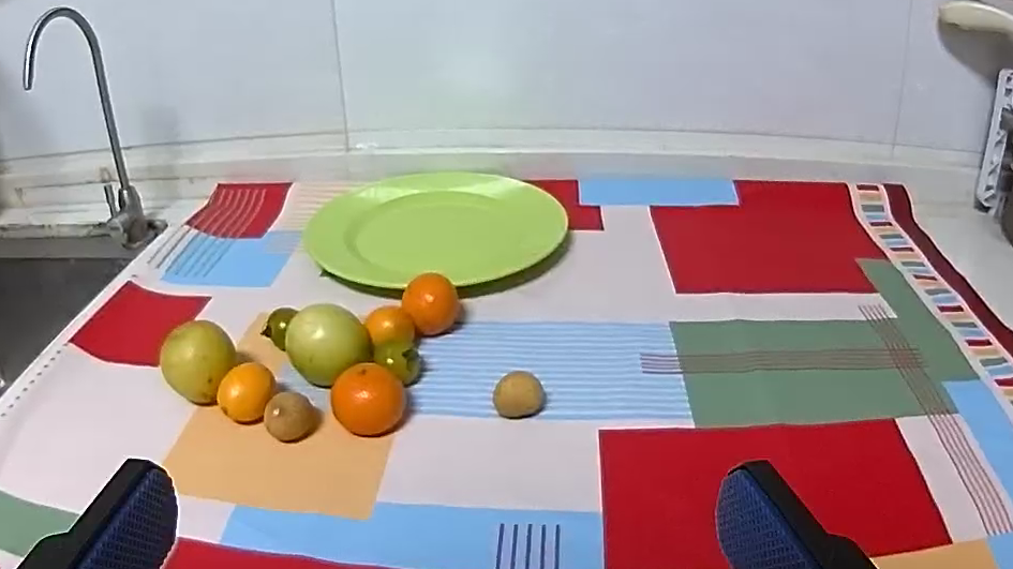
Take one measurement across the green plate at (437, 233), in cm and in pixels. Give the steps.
Actual size ≈ 22.4 cm
Edge pixels: (301, 243), (569, 220)
Apparent size = √((569 − 301)² + (243 − 220)²) = 269 px
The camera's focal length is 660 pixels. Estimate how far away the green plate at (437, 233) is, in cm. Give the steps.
Distance = focal length × actual size ÷ apparent size = 660 × 22.4 ÷ 269 = 55.0 cm
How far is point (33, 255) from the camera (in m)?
0.654
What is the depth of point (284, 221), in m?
0.627
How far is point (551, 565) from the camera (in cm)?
27.6
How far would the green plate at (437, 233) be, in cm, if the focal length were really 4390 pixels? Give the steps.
Distance = focal length × actual size ÷ apparent size = 4390 × 22.4 ÷ 269 = 365.6 cm
